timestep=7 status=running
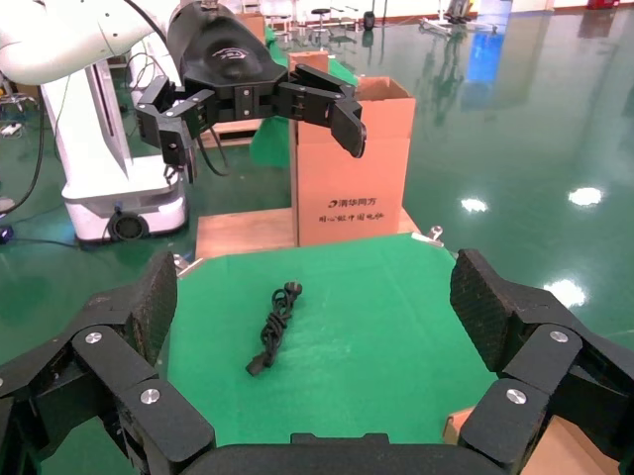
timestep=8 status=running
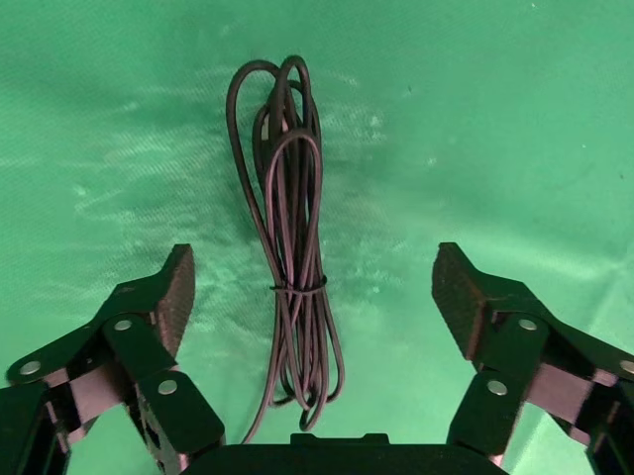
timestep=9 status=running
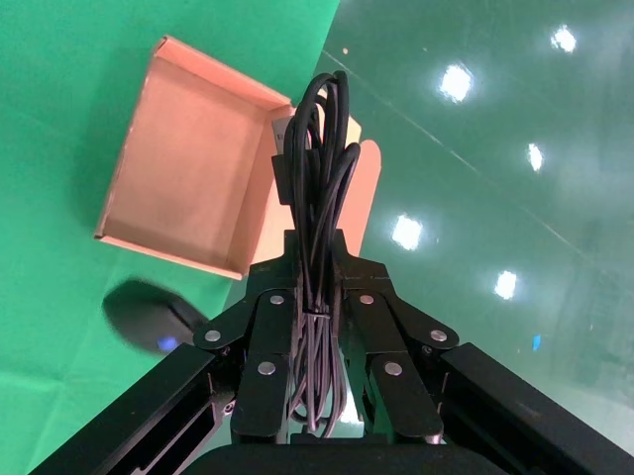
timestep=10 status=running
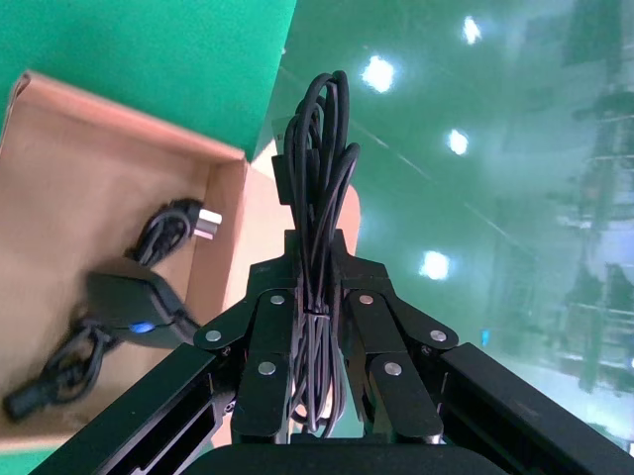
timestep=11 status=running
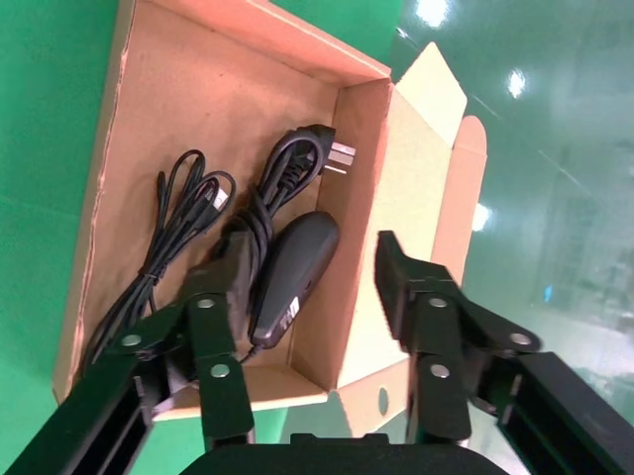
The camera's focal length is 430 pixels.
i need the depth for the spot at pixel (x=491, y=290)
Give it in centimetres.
55.9 cm
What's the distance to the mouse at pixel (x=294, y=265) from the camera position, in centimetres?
27.7 cm
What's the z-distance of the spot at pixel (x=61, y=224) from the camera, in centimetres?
22.2 cm
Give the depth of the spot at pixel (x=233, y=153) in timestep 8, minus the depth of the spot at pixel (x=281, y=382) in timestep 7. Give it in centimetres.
-48.8 cm
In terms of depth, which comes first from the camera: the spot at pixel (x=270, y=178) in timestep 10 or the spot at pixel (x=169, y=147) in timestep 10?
the spot at pixel (x=169, y=147) in timestep 10
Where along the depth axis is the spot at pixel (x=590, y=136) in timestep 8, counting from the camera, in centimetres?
19.0 cm
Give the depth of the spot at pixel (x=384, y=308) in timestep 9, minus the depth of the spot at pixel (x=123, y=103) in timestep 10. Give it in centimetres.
-22.1 cm
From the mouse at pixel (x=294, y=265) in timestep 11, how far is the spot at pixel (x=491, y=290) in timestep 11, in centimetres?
37.0 cm
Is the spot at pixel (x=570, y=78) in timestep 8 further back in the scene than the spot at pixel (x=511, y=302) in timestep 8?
yes
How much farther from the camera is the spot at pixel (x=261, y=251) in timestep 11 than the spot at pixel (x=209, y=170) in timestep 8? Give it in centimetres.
10.9 cm
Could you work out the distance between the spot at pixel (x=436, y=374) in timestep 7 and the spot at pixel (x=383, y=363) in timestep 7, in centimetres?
8.0 cm
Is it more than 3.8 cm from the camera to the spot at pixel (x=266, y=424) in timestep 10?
yes
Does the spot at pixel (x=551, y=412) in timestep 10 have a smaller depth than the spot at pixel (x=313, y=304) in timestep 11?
yes
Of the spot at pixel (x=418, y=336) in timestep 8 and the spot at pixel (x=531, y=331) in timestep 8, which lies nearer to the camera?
the spot at pixel (x=531, y=331) in timestep 8
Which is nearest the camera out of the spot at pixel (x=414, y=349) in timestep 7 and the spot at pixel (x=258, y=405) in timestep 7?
the spot at pixel (x=258, y=405) in timestep 7
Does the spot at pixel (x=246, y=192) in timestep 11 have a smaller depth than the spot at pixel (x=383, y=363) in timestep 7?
yes
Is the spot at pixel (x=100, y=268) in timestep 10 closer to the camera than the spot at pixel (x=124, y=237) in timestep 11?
no
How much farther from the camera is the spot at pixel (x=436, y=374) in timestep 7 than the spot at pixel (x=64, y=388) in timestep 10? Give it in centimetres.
37.1 cm
